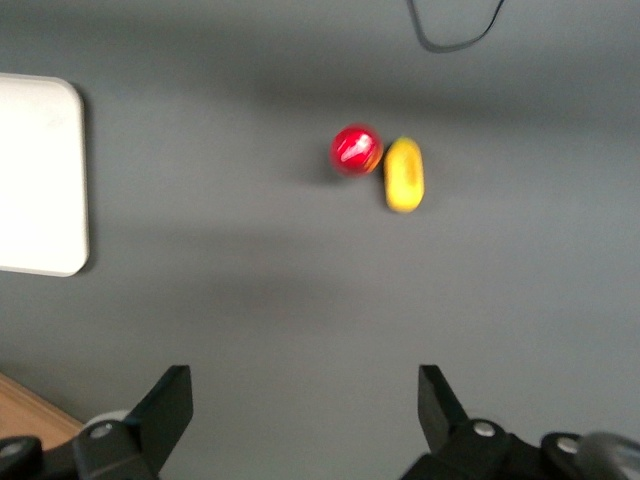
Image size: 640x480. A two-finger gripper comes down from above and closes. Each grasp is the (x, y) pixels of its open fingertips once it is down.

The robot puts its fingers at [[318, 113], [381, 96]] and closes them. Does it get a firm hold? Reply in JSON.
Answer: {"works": false, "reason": "misses"}

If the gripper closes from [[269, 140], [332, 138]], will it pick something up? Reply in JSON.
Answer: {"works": false, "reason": "finger_hits_object"}

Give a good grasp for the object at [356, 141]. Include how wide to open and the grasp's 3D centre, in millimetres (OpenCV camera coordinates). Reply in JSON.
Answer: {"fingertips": [[323, 137], [386, 165]], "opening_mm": 69, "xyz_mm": [30, -88, 381]}

